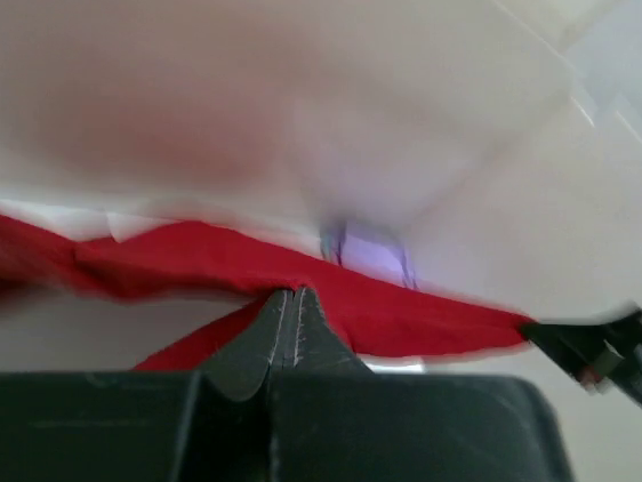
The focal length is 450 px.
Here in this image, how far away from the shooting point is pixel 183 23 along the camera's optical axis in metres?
0.473

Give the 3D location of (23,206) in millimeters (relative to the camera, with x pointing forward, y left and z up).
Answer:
(603, 410, 48)

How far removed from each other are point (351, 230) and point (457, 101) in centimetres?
37.4

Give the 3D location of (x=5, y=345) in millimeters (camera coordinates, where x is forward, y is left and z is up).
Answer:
(504, 366, -121)

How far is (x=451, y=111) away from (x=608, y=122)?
27.2cm

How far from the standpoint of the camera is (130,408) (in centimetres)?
3.3

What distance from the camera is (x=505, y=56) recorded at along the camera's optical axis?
0.666 meters

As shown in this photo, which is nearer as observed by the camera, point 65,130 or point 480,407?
point 480,407

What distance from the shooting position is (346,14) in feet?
1.711

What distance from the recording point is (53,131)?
55.0 centimetres

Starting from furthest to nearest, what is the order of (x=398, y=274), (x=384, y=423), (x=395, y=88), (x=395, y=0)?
(x=398, y=274) > (x=395, y=88) > (x=395, y=0) > (x=384, y=423)

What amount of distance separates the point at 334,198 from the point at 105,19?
51.4 cm

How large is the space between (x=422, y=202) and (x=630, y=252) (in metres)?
0.399

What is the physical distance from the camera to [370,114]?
693 mm

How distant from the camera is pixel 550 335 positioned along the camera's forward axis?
0.518 meters

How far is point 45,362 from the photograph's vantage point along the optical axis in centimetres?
52.0

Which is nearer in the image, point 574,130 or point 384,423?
point 384,423

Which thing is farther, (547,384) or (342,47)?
(547,384)

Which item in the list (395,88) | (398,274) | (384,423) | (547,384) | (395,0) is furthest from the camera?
(398,274)

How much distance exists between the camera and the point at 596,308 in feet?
2.511

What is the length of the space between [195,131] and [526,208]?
62.6 cm

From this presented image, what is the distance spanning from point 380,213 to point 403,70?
40.2 cm

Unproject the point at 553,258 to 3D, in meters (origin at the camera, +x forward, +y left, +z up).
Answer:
(0.825, -0.426, -0.032)
